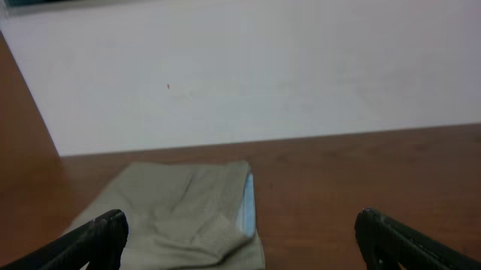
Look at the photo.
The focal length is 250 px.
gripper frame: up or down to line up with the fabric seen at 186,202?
down
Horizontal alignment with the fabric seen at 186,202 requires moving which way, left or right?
left
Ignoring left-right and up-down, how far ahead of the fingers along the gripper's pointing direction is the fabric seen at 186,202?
about 9.5in
